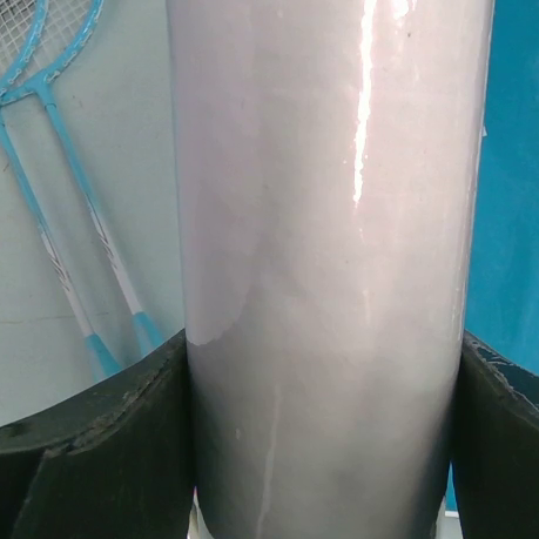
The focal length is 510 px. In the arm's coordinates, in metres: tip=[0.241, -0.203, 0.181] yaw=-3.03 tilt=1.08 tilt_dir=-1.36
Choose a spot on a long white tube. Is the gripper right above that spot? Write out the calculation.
Long white tube: at (330, 76)
Going straight down, the gripper lands at: (326, 331)
Gap right in the image ~ 0.017 m
Gap up in the image ~ 0.034 m
Image right, in the arm's axes = (cos(yaw), sin(yaw)) = (cos(-3.03), sin(-3.03)) = (-0.994, -0.111)
Image up, in the arm's axes = (-sin(yaw), cos(yaw)) = (0.111, -0.994)
Move = gap right * image right + gap up * image up = 0.017 * (-0.994, -0.111) + 0.034 * (0.111, -0.994) = (-0.013, -0.036) m
Target = tip + move = (0.241, -0.203) + (-0.013, -0.036) = (0.228, -0.239) m
Length of the move = sqrt((-0.013)**2 + (-0.036)**2) = 0.038 m
Lined up (within 0.02 m)? 0.038 >= 0.02, so no
